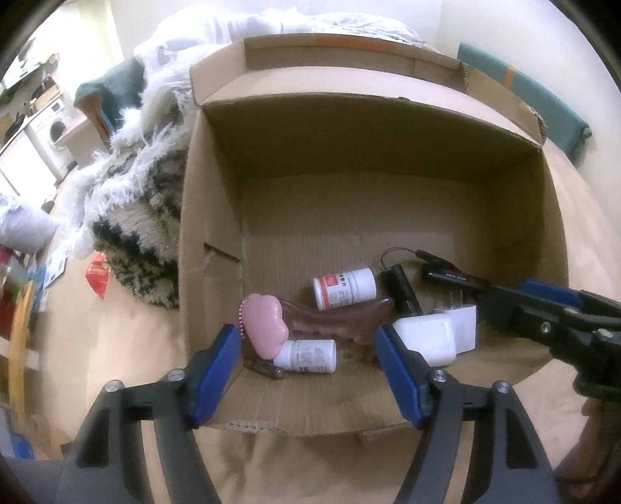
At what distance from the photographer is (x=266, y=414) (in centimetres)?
11.1

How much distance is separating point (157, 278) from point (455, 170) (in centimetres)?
31.4

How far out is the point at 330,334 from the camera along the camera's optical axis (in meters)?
0.192

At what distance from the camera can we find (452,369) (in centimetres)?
14.7

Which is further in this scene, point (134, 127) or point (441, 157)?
point (134, 127)

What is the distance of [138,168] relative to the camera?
0.172 m

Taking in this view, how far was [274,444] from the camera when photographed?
153 millimetres

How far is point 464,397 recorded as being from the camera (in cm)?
5.9

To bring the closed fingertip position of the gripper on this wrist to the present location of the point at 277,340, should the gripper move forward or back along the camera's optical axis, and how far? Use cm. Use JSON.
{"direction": "forward", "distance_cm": 3.9}

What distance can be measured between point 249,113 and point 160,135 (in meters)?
0.115

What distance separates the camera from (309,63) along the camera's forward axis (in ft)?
0.687

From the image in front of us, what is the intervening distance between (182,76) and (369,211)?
0.217 m

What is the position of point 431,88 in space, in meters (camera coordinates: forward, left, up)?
(0.161, -0.120, 0.170)

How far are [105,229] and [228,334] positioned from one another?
0.605 ft

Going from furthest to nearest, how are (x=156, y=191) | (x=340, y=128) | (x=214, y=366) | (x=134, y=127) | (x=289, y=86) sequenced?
(x=134, y=127) > (x=156, y=191) > (x=340, y=128) > (x=289, y=86) > (x=214, y=366)

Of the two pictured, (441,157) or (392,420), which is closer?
(392,420)

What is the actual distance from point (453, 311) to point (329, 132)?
0.578 ft

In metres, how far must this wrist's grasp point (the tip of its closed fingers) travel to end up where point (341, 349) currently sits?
0.075

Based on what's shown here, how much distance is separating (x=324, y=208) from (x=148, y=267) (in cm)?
18.0

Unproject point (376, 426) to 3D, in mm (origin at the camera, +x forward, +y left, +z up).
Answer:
(96, -35, -82)

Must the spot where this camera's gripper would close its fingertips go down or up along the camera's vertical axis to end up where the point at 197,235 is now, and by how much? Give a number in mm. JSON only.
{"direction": "up", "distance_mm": 50}

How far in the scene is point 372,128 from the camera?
0.470ft

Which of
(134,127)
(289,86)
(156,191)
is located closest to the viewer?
(289,86)

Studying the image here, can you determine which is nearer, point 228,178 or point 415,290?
point 228,178

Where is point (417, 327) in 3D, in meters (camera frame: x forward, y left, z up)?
(0.165, -0.084, -0.048)

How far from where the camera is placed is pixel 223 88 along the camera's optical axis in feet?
0.453

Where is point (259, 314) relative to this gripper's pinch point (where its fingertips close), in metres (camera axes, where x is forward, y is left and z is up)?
(0.046, 0.037, -0.004)
